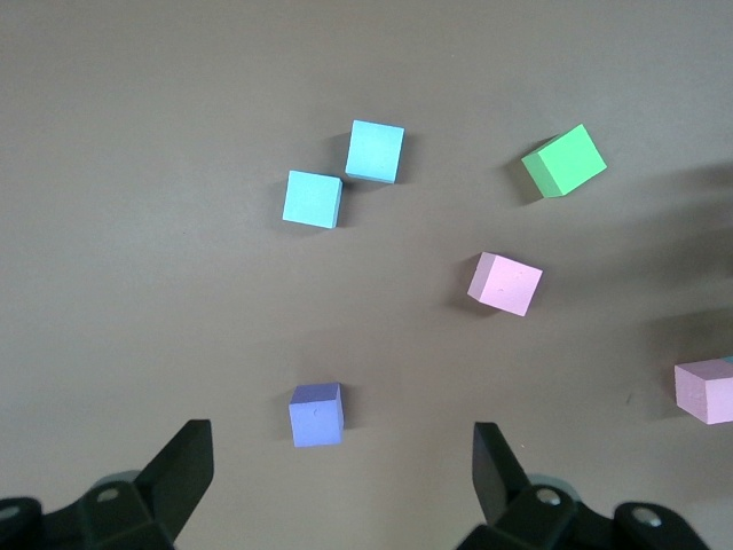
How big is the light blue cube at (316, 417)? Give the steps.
Real span ≈ 7.7 cm
Opposite edges: (314, 385), (319, 445)
Apparent span = √((319 − 314)² + (445 − 385)²) = 60 px
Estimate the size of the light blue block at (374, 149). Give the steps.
Real span ≈ 6.4 cm
Opposite edges: (369, 179), (379, 123)
Apparent span = √((379 − 369)² + (179 − 123)²) = 57 px
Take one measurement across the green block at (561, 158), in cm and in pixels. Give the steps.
Real span ≈ 6.3 cm
Opposite edges: (550, 140), (578, 186)
Apparent span = √((578 − 550)² + (186 − 140)²) = 54 px
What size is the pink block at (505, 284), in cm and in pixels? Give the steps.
Real span ≈ 7.4 cm
Opposite edges: (475, 274), (532, 293)
Apparent span = √((532 − 475)² + (293 − 274)²) = 60 px
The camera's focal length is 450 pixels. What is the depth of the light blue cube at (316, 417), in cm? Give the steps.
Distance from the camera = focal length × real span ÷ apparent span = 450 × 7.7 ÷ 60 = 57.8 cm
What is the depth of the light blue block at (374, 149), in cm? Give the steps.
Distance from the camera = focal length × real span ÷ apparent span = 450 × 6.4 ÷ 57 = 50.5 cm
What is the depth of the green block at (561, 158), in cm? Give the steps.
Distance from the camera = focal length × real span ÷ apparent span = 450 × 6.3 ÷ 54 = 52.5 cm
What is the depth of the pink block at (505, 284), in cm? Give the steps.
Distance from the camera = focal length × real span ÷ apparent span = 450 × 7.4 ÷ 60 = 55.5 cm
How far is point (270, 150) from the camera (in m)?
0.575
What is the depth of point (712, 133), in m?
0.569
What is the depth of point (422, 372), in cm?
61.4
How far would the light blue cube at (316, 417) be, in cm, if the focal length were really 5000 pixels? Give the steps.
Distance from the camera = focal length × real span ÷ apparent span = 5000 × 7.7 ÷ 60 = 641.7 cm
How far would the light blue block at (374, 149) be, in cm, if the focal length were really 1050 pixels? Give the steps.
Distance from the camera = focal length × real span ÷ apparent span = 1050 × 6.4 ÷ 57 = 117.9 cm
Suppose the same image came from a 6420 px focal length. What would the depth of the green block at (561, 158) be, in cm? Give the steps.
Distance from the camera = focal length × real span ÷ apparent span = 6420 × 6.3 ÷ 54 = 749.0 cm
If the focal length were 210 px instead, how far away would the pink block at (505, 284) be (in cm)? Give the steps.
Distance from the camera = focal length × real span ÷ apparent span = 210 × 7.4 ÷ 60 = 25.9 cm
